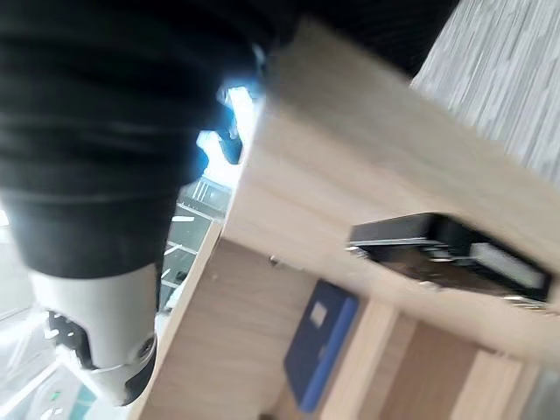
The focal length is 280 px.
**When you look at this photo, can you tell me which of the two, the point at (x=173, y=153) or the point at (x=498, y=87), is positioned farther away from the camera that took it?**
Looks like the point at (x=498, y=87).

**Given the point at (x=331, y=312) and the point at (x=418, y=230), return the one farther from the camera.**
Looks like the point at (x=331, y=312).

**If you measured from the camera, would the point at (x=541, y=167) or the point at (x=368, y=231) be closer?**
The point at (x=368, y=231), by the look of it.

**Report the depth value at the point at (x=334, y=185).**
It's roughly 10.4cm from the lens.

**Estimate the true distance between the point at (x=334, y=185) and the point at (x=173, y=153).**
Just about 6.2cm.

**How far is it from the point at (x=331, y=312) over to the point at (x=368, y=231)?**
~59.2cm

